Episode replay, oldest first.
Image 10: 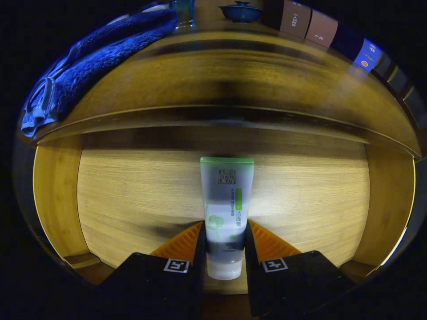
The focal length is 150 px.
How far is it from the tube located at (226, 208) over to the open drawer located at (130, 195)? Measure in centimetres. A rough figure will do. 12 cm
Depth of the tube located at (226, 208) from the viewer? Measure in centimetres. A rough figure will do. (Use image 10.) 11 cm
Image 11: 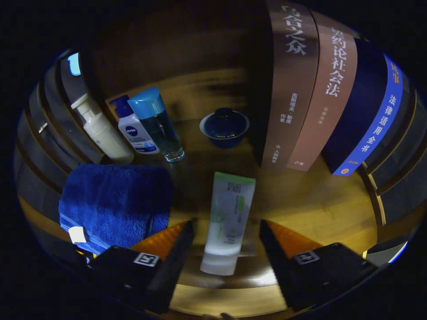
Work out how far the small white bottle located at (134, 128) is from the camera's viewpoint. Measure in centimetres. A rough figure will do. 20 cm
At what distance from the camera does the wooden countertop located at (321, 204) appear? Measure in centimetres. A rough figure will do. 15 cm
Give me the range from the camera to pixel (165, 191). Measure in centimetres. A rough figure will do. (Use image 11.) 19 cm
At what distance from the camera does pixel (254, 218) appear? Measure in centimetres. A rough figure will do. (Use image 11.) 16 cm
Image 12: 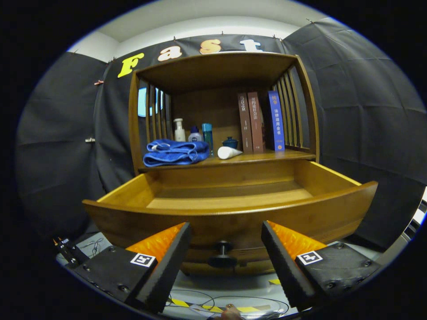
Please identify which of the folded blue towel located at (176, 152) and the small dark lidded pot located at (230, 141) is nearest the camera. The folded blue towel
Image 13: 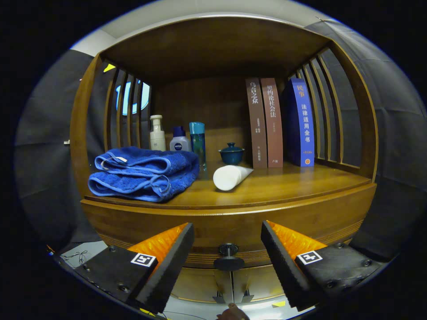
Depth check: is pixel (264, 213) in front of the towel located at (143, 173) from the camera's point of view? Yes
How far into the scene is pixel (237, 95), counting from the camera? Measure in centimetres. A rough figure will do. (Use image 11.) 25 cm
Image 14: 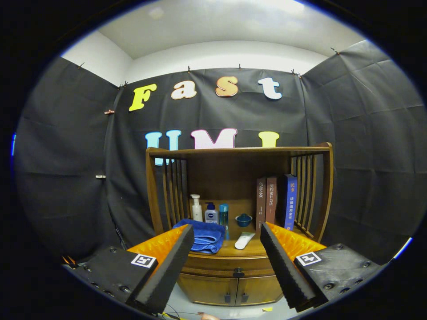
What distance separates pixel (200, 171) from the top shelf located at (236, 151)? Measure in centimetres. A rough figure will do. 40 cm
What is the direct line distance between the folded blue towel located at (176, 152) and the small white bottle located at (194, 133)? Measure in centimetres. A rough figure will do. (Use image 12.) 24 cm
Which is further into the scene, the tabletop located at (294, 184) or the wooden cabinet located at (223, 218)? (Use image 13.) The tabletop
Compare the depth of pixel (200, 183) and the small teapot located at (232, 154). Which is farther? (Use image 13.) The small teapot located at (232, 154)
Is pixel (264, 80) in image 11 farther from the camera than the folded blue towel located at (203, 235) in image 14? No
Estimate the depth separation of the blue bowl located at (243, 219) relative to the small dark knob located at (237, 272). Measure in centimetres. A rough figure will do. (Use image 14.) 25 cm
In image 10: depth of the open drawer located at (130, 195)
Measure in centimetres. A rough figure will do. 15 cm
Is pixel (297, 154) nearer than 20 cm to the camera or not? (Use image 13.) No
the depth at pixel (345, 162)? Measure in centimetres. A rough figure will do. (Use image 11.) 14 cm
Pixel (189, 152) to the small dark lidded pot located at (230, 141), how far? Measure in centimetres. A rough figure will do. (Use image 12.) 25 cm
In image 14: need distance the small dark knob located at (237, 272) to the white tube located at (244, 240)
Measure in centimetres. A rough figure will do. 15 cm
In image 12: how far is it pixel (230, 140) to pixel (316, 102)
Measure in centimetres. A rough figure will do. 76 cm
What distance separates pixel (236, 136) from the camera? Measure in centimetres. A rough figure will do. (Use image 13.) 49 cm
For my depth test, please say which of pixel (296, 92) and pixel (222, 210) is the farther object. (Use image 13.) Pixel (296, 92)
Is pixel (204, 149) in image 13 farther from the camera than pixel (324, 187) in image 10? Yes
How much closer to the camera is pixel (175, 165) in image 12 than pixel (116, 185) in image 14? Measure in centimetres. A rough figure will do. 70 cm
